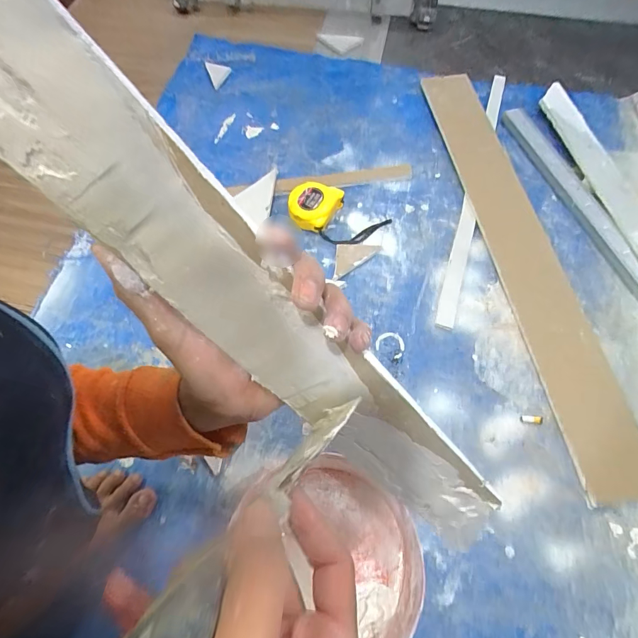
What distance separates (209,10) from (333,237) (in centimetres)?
74.8

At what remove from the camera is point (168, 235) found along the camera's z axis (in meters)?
0.20

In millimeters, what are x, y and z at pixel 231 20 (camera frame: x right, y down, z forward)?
(-225, -765, 1002)

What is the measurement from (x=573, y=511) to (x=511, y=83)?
843mm

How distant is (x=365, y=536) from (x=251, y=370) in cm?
32.1

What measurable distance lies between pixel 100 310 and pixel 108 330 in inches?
1.46

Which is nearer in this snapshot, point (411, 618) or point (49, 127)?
point (49, 127)

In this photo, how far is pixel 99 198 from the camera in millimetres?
194

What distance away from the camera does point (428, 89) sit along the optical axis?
0.78m

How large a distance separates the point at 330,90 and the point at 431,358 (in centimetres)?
59.4

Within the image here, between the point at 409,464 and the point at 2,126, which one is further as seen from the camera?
the point at 409,464

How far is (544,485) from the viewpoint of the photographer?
0.49 m

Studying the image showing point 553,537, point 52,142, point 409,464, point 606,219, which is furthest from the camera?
point 606,219

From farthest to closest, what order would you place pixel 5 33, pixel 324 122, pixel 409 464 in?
pixel 324 122
pixel 409 464
pixel 5 33

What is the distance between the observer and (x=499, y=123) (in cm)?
74.4

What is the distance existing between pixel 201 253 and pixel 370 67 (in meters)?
0.80

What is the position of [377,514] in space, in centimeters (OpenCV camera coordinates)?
(7.2, 24.2, 48.3)

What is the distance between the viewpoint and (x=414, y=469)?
1.024 ft

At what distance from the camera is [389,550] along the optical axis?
45.8 cm

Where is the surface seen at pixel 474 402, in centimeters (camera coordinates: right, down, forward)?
(21.2, 11.5, 53.4)

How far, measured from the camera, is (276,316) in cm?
23.2

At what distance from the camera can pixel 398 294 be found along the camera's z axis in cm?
59.8

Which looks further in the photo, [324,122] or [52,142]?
[324,122]
